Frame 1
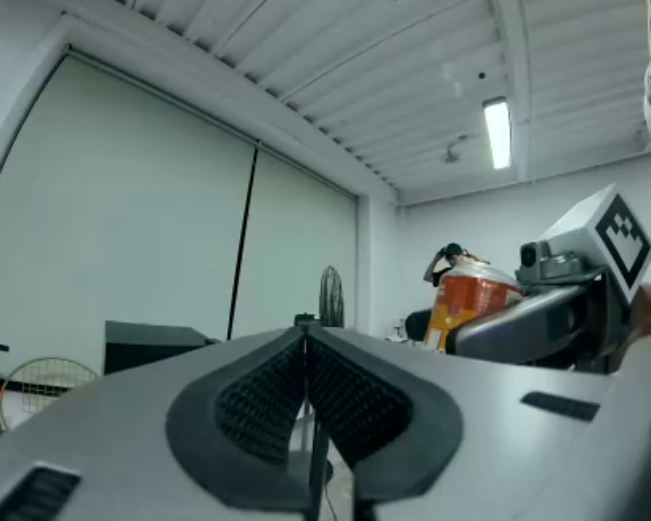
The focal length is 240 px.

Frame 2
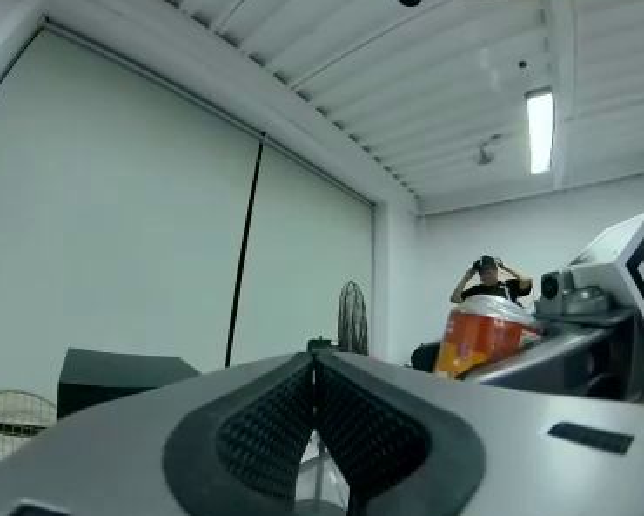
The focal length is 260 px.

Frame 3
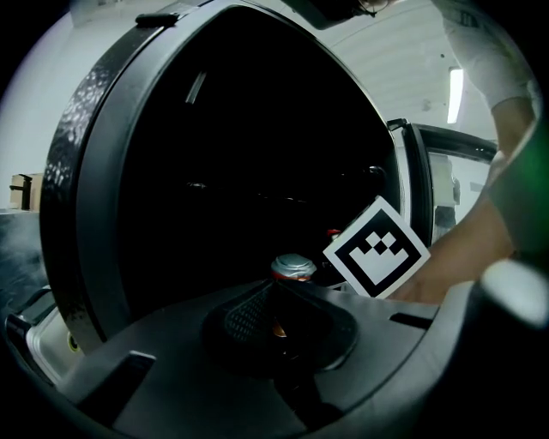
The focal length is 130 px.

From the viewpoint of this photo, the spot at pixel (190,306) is 0.2 feet away.
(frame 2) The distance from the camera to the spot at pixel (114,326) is 3.7 feet.
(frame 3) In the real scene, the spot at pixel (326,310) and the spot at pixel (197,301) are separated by 0.3 feet, point to point.
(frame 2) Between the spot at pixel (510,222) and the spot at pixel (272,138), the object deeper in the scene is the spot at pixel (510,222).
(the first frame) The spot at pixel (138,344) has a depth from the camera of 2.0 feet.
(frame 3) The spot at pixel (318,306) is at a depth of 0.2 feet.
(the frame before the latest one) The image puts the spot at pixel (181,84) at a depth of 4.6 feet.
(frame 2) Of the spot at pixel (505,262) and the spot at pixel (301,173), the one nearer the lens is the spot at pixel (301,173).
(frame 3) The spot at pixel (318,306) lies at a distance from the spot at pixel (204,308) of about 0.2 feet.
